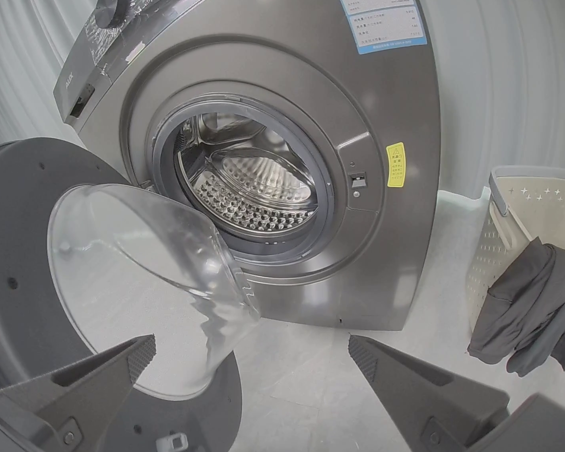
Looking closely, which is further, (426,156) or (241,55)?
(426,156)

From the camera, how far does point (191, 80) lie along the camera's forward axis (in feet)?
0.68

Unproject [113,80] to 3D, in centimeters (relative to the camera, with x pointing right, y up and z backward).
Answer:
(-23.6, 22.0, -20.1)

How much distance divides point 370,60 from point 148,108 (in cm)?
29.0

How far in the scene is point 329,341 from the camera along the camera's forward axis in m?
0.54

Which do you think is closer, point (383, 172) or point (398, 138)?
point (398, 138)

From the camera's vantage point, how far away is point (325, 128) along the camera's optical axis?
22.0cm

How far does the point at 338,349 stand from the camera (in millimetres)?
516

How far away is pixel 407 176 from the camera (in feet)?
0.74

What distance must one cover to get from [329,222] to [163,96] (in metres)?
0.30

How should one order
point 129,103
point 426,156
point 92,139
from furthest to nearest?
1. point 92,139
2. point 129,103
3. point 426,156

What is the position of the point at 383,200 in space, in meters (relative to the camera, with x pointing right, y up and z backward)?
(0.130, 0.032, -0.257)

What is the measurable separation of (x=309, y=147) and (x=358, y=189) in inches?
3.24

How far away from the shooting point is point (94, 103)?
0.23 meters

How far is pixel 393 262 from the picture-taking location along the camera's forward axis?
32.3 cm

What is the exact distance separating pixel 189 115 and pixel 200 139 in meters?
0.40

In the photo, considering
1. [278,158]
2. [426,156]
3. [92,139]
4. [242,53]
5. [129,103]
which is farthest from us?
[278,158]

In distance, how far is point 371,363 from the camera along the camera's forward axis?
0.276ft

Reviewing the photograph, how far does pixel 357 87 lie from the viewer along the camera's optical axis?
178 millimetres

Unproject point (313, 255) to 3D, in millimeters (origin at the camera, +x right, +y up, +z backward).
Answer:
(54, -52, -364)

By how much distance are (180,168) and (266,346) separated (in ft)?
1.81

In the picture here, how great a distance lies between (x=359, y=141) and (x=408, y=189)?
84mm

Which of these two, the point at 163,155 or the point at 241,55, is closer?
the point at 241,55
